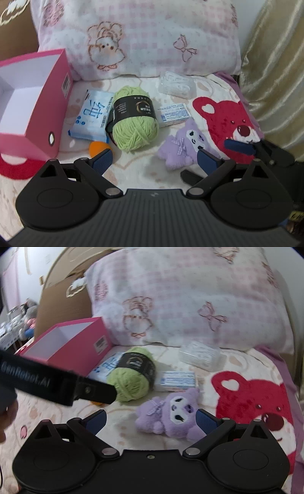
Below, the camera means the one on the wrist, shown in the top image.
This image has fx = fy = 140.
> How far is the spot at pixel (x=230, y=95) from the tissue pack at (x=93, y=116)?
39.1 centimeters
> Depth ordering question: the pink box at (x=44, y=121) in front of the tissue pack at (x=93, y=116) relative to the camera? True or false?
true
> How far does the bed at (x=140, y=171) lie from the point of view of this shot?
23.7 centimeters
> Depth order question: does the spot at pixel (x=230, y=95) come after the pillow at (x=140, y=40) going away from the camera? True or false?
true
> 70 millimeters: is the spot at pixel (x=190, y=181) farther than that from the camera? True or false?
true
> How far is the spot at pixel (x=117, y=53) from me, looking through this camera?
30.6 centimeters
